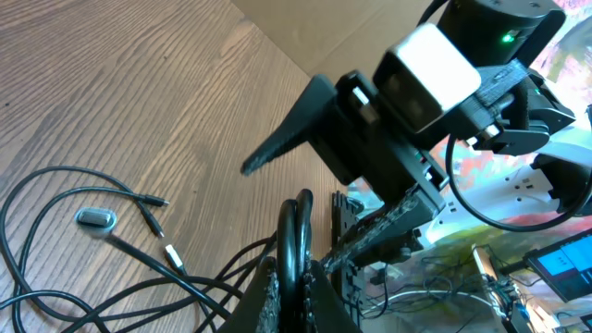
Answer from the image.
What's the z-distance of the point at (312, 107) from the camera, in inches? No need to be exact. Approximately 7 inches.
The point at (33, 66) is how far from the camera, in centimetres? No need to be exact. It's roughly 35 centimetres from the lens.
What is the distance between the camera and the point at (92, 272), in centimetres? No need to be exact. Around 30 centimetres.
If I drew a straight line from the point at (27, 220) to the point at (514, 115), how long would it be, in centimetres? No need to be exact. That's roughly 44 centimetres.
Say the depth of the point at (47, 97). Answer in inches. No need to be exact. Estimated at 14 inches.
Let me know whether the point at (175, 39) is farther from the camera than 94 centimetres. no
